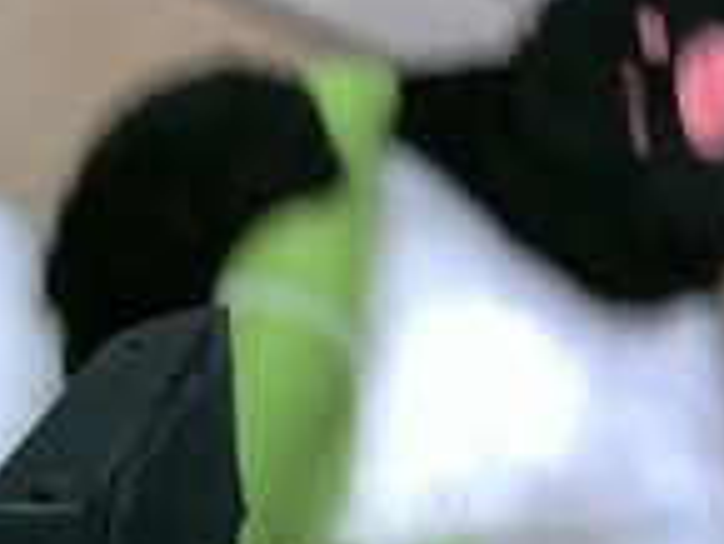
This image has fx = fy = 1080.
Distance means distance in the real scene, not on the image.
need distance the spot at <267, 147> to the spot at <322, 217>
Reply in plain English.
The actual distance between the spot at <267, 147> and the spot at <322, 217> is close to 0.012 meters.
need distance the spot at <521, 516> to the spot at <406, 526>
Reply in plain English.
The actual distance between the spot at <521, 516> and the spot at <406, 526> is close to 0.016 meters.
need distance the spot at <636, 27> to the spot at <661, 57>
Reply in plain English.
The actual distance between the spot at <636, 27> and the spot at <661, 57> is close to 0.005 meters.
